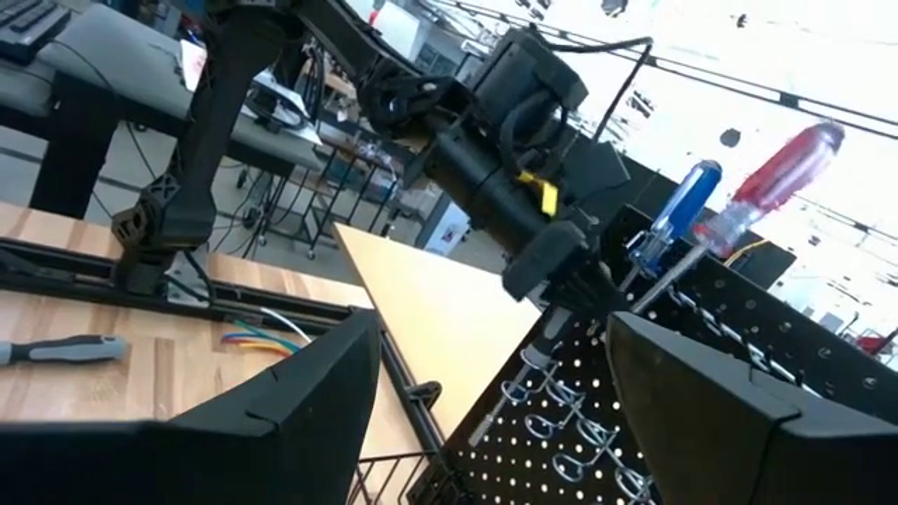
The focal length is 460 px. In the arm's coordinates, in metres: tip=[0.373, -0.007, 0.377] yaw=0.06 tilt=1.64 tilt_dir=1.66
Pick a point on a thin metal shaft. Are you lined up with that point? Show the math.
Thin metal shaft: at (699, 250)
Where the gripper would land if it went straight down: below the picture
Error right in the picture ~ 0.168 m
Error up in the picture ~ 0.219 m
Picture right, in the arm's axes = (cos(yaw), sin(yaw)) = (cos(0.06), sin(0.06)) = (0.998, 0.060)
Picture up, in the arm's axes = (-sin(yaw), cos(yaw)) = (-0.060, 0.998)
Move = error right * picture right + error up * picture up = 0.168 * (0.998, 0.060) + 0.219 * (-0.060, 0.998) = (0.155, 0.229) m
New position = tip + move = (0.373, -0.007) + (0.155, 0.229) = (0.528, 0.222) m
Length of the move = sqrt(0.155**2 + 0.229**2) = 0.277 m
Lined up (within 0.02 m)? 0.277 >= 0.02, so no
